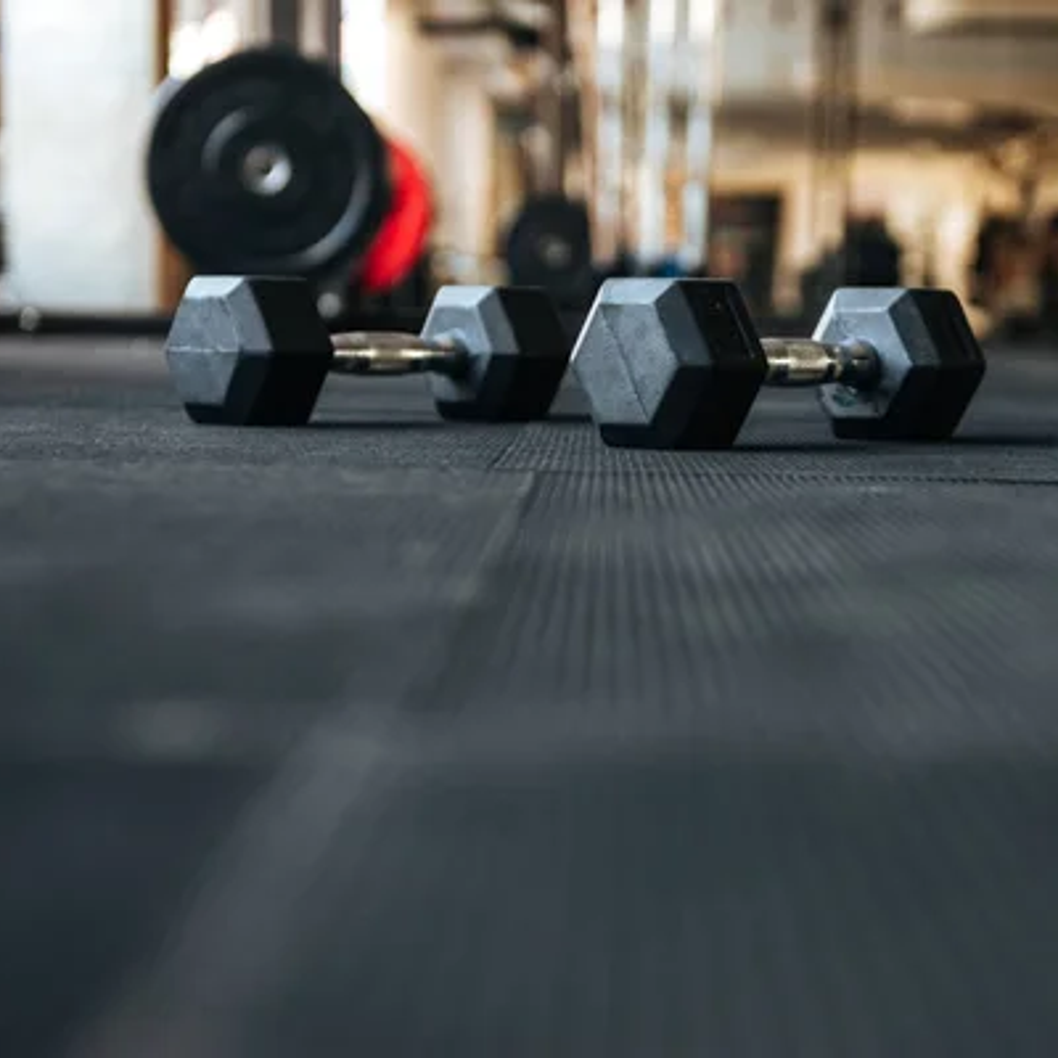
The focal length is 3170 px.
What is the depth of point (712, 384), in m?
2.32
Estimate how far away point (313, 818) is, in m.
1.36
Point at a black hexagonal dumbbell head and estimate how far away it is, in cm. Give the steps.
Position in the image: (670, 363)
Edges: (572, 355), (765, 374)
Size in pixels = sqrt((765 - 572)**2 + (374 - 355)**2) = 194 px
Physical size ~ 14.1 cm
Distance = focal length * physical size / size in pixels = 3170 * 14.1 / 194 = 230.4 cm
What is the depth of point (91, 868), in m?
1.32
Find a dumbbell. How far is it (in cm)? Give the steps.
Position in the image: (726, 363)
Edges: (572, 363), (979, 363)
Size in pixels = 979 - 572 = 407 px
Physical size ~ 30.3 cm
Distance = focal length * physical size / size in pixels = 3170 * 30.3 / 407 = 236.0 cm
